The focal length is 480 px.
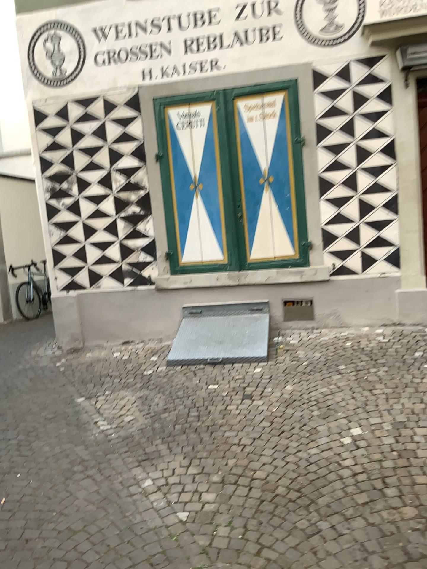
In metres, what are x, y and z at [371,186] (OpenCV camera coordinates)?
(1.60, -0.98, 4.87)

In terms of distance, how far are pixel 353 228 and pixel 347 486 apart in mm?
3019

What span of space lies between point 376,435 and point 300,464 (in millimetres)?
527

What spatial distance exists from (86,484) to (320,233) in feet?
11.0

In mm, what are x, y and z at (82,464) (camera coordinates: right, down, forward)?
(-819, 1127, 2953)

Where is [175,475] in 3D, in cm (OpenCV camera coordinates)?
(-22, 112, 276)

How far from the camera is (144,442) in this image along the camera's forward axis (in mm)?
3193

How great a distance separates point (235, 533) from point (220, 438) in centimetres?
92

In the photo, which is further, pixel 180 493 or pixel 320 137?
pixel 320 137

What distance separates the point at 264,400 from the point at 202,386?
2.06 feet

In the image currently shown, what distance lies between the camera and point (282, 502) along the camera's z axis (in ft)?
7.90

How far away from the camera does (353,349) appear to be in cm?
434

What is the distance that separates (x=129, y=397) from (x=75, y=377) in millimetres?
839

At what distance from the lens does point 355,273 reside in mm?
4945

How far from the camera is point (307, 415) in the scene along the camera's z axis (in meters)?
3.26

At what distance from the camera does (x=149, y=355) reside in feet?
16.4

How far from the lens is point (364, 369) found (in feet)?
12.7

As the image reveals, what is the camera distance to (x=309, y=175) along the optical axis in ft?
16.2

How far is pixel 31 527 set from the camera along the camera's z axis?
235cm
